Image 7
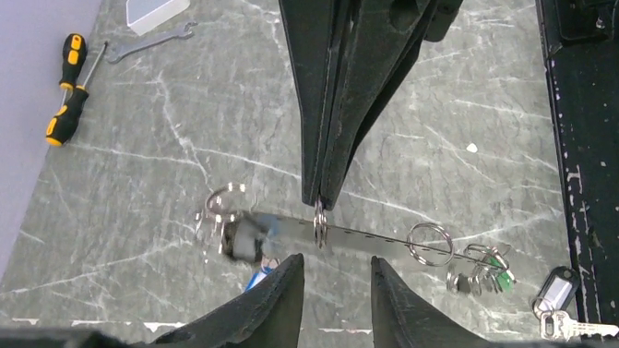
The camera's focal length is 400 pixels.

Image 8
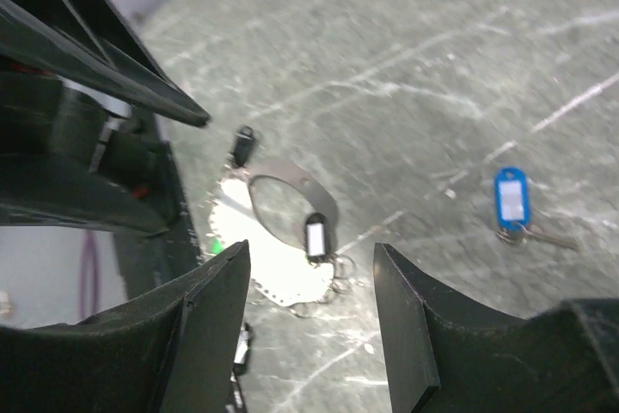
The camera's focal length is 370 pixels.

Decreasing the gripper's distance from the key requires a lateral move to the right.
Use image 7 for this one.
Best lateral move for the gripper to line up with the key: right.
